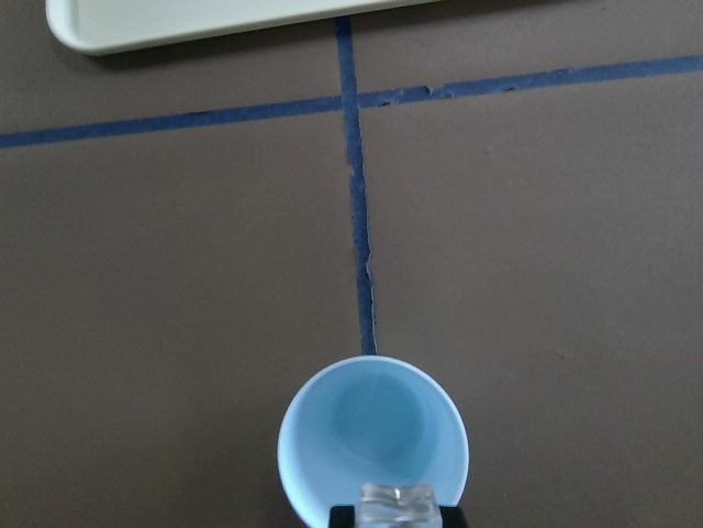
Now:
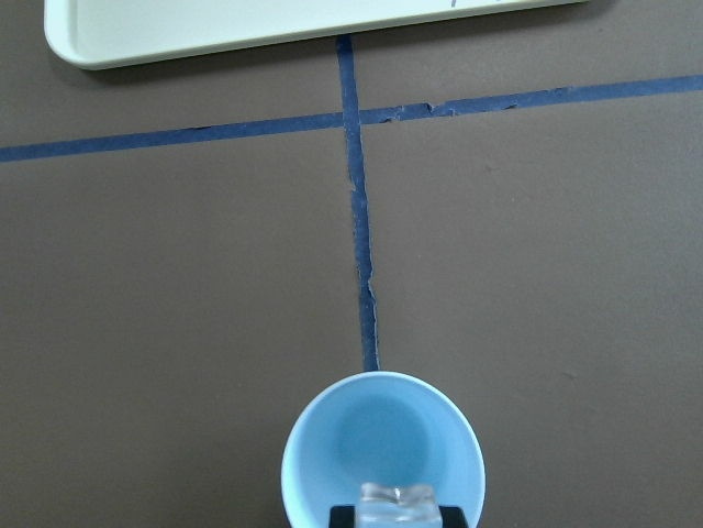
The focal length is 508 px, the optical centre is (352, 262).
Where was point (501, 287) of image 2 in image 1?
[496, 270]
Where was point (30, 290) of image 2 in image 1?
[42, 273]
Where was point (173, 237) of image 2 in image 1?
[177, 221]
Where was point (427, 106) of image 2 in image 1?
[426, 89]
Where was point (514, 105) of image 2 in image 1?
[514, 87]
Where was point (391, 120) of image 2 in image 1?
[390, 103]
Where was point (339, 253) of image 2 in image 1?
[338, 237]
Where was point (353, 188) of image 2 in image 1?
[351, 172]
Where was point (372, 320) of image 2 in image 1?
[370, 302]
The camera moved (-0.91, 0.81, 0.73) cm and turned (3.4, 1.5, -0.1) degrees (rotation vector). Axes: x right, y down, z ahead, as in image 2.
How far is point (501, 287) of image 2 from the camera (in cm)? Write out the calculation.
Same point in image 1: (496, 270)
Lens distortion: small
Without the rotation = (496, 270) rotated by (-3.4, -1.5, 0.1) degrees = (482, 300)
Disparity in x = 482 − 501 = -19 px
Pixels from centre = 482 − 352 = 130 px
Depth = (focal length × move right − pixels from centre × move ahead) ÷ disparity = (508 × (-0.91) − 130 × 0.73) ÷ (-19) = (-462.28 − 94.9) ÷ (-19) = -557.18 ÷ (-19) = 29.3 cm
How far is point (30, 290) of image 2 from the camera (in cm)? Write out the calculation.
Same point in image 1: (42, 273)
Lens distortion: small
Without the rotation = (42, 273) rotated by (-3.4, -1.5, 0.1) degrees = (22, 303)
Disparity in y = 303 − 290 = 13 px
Pixels from centre = 303 − 262 = 41 px
Depth = (focal length × move down − pixels from centre × move ahead) ÷ disparity = (508 × 0.81 − 41 × 0.73) ÷ 13 = (411.48 − 29.93) ÷ 13 = 381.55 ÷ 13 = 29.4 cm
